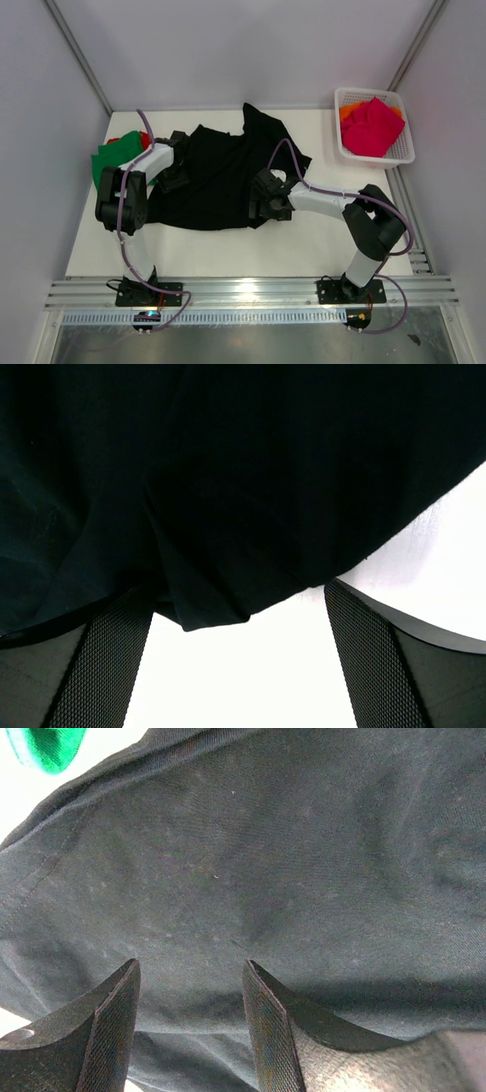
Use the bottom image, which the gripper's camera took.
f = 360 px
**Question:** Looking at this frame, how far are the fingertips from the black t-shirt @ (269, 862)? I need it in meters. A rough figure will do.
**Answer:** 0.05 m

